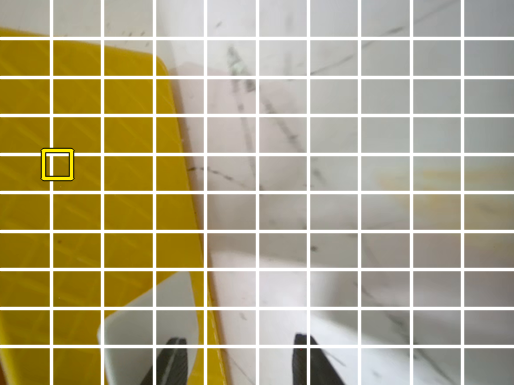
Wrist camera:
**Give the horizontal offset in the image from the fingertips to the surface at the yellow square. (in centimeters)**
Left by 5.2 cm

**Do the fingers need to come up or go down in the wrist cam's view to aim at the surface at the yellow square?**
Up

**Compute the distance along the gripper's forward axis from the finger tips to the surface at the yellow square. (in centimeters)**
1.4 cm

